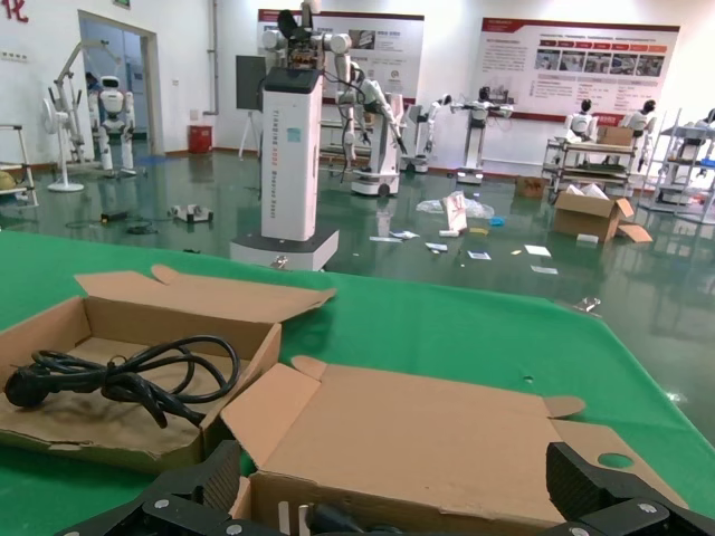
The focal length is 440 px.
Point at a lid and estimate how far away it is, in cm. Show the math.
Location: (212, 296)
Edges: (79, 275), (312, 308)
Apparent size = sqrt((312 - 79)^2 + (308 - 275)^2) = 235 px
Real size ≈ 30.6 cm
Depth = focal length * real size / apparent size = 440 * 30.6 / 235 = 57.3 cm
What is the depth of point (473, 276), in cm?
318.4
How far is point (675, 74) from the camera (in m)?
5.945
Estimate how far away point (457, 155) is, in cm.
664.2
